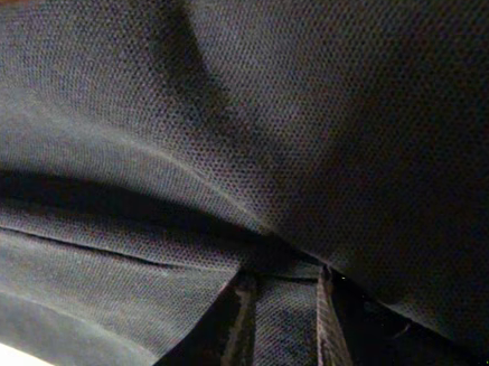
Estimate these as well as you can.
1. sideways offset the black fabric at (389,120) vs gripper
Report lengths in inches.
right: 0.8
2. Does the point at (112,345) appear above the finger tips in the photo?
no
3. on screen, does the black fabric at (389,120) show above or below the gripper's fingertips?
above
